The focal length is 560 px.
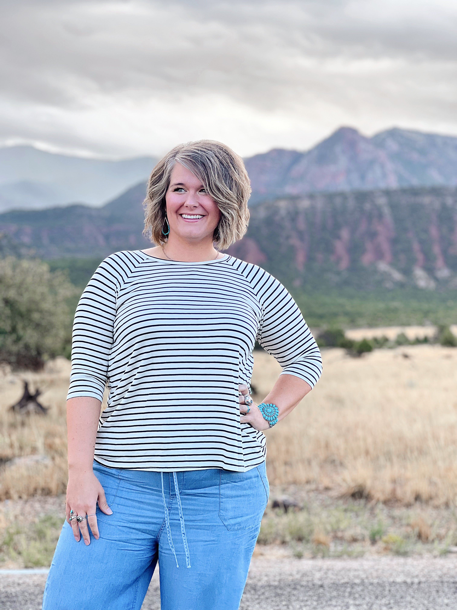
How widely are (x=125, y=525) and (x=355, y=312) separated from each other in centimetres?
4907

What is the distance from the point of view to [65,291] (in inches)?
612

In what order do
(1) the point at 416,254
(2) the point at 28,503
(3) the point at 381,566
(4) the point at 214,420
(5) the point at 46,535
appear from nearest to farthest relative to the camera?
1. (4) the point at 214,420
2. (3) the point at 381,566
3. (5) the point at 46,535
4. (2) the point at 28,503
5. (1) the point at 416,254

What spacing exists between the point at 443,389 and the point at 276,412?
36.1ft

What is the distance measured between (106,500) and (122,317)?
51 cm

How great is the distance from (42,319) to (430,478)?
10804 millimetres

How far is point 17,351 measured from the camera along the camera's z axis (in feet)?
44.5

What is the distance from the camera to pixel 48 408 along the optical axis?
8.98 metres

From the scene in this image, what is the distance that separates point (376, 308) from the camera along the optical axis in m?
53.0

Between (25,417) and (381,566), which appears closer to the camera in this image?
(381,566)

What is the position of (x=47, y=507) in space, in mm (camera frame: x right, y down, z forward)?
(-1519, 1698, 4723)

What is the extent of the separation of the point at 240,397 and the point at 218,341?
18 cm

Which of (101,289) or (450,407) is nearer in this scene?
(101,289)

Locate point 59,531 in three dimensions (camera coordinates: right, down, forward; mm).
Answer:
(-1209, 1616, 4004)

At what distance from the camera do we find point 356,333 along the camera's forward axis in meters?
32.9

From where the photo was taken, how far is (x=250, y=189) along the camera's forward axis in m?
1.98

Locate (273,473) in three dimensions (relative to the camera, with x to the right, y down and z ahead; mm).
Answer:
(452, 1704, 5684)

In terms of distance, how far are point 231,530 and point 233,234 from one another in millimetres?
944

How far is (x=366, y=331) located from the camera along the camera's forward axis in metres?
34.5

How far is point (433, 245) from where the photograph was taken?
3041 inches

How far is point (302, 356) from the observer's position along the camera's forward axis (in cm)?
190

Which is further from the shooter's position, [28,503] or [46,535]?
[28,503]

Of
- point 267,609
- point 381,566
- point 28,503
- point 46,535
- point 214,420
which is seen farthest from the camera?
point 28,503
